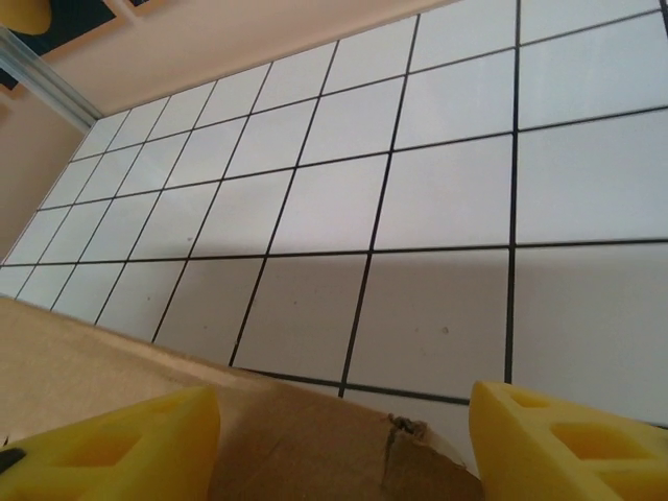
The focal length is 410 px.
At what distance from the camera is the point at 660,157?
24.9cm

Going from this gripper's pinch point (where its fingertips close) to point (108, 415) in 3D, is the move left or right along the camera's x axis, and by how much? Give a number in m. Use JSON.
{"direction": "left", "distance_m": 0.044}

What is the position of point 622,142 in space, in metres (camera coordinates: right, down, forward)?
(0.187, -0.073, 0.265)

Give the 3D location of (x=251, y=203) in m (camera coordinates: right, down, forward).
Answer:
(-0.082, -0.052, 0.410)

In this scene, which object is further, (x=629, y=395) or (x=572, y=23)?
(x=572, y=23)

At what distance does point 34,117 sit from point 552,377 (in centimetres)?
86.4

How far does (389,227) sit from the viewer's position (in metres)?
0.32

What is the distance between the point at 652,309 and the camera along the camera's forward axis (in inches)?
8.31

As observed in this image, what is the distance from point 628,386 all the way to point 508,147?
0.18 metres

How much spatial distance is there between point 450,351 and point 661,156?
0.17 m

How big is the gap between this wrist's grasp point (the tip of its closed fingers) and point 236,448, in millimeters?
27

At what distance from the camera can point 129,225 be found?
49.7 centimetres

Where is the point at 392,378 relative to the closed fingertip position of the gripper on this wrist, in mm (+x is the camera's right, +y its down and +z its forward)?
(35, 42, 162)

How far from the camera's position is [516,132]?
307mm

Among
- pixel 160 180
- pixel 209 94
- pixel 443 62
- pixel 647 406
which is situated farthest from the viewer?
pixel 209 94

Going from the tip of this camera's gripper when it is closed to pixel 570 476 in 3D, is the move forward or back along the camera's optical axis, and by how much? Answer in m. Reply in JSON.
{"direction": "back", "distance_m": 0.037}

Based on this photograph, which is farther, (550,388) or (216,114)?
(216,114)

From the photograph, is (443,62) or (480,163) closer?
(480,163)

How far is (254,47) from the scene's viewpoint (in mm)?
572

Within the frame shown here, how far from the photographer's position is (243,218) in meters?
0.40

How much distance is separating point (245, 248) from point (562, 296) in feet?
0.84

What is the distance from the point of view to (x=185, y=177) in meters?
0.49

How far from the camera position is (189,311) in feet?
1.22

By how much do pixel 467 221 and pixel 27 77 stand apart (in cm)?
78.8

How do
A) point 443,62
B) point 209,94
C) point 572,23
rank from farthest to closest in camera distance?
1. point 209,94
2. point 443,62
3. point 572,23

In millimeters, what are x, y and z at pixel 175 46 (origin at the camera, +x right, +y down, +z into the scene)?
(-234, -309, 605)

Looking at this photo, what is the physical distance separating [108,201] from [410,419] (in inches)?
19.78
